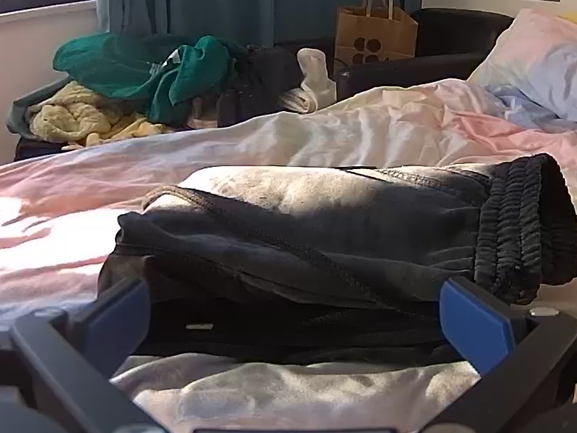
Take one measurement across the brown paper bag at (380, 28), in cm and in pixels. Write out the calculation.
True span ≈ 28.4 cm
Edges: (336, 28), (417, 28)
Apparent span = 417 - 336 = 81 px
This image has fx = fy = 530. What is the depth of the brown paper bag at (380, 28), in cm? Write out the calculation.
Depth = focal length · true span / apparent span = 530 · 28.4 / 81 = 185.8 cm
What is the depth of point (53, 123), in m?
1.451
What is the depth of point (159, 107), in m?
1.488
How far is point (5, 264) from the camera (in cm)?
48.7
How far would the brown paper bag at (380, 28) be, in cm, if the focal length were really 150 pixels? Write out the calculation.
Depth = focal length · true span / apparent span = 150 · 28.4 / 81 = 52.6 cm
